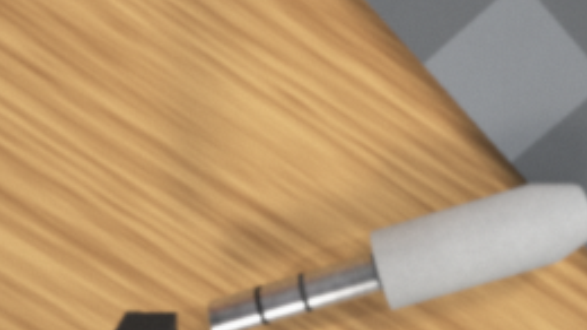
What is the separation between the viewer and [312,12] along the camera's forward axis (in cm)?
10.9

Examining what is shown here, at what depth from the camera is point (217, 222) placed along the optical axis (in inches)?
4.78

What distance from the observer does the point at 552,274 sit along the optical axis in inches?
4.67

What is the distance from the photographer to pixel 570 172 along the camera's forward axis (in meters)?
0.111

